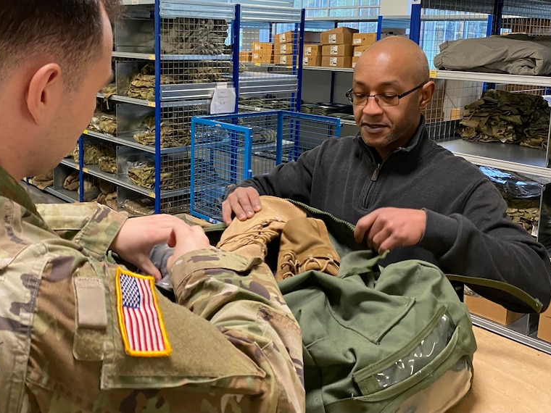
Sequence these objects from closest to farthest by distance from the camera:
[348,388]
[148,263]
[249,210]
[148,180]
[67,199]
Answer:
[348,388] → [148,263] → [249,210] → [148,180] → [67,199]

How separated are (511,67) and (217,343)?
2981 mm

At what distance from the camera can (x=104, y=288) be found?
1.97ft

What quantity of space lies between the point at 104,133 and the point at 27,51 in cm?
486

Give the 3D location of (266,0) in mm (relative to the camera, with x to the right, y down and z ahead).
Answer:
(-82, -1851, 5015)

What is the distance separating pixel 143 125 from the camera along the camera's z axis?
17.3 ft

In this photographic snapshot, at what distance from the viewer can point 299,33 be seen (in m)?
5.32

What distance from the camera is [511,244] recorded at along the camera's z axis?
1571 millimetres

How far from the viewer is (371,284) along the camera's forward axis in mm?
1095

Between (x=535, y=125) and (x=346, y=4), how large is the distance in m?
4.69

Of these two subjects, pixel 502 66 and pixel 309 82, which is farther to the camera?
pixel 309 82

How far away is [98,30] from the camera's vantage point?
697 mm

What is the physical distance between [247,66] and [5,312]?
5.21 meters

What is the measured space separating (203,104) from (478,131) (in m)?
2.20

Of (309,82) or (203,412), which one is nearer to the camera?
(203,412)

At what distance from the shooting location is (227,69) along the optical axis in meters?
4.83

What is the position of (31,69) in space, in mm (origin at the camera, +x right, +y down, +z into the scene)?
(-275, -154, 626)

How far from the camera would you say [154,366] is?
59cm

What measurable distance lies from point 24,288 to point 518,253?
1.36 metres

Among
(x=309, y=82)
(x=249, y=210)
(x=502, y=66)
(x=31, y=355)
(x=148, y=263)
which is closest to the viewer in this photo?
(x=31, y=355)

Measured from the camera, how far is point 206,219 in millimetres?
4057

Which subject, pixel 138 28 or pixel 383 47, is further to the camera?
pixel 138 28

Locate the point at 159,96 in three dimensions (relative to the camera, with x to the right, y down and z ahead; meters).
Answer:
(-0.91, -0.87, 4.38)
